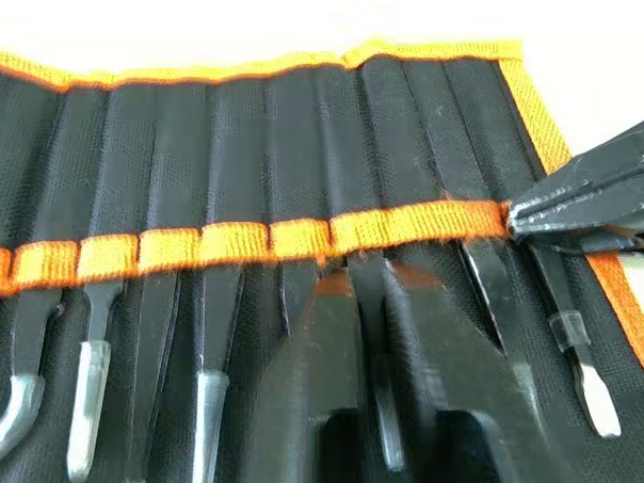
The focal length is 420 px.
deeper of point (423,52) and point (225,287)	Point (423,52).
point (101,137) distance to camera	0.12 m.
point (124,430) distance to camera	0.09 m.
depth at point (605,44)	0.14 m.
camera range to point (205,276)	0.10 m.
